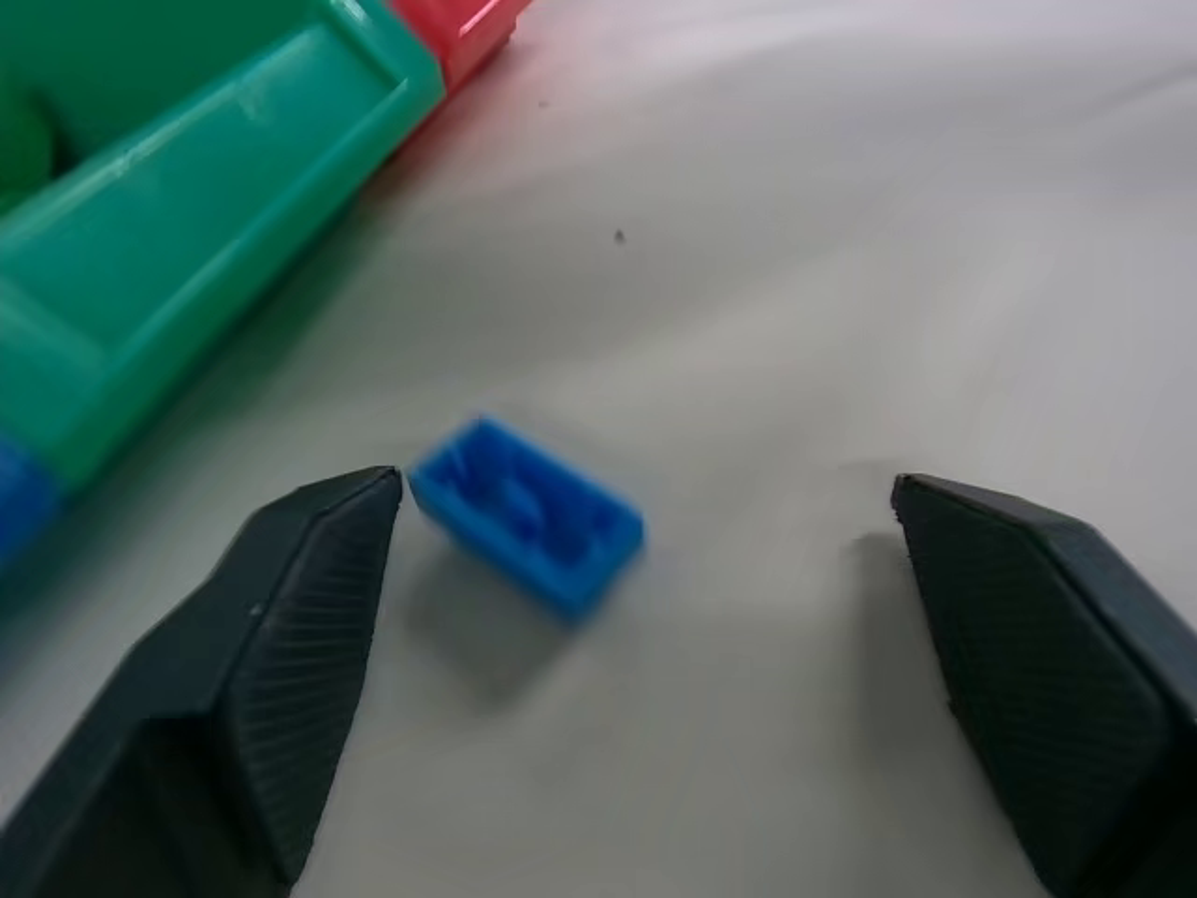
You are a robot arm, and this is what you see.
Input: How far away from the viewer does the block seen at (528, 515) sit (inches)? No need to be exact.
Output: It's 4 inches away.
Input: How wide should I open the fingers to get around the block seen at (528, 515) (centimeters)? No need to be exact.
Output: Roughly 2 centimeters.
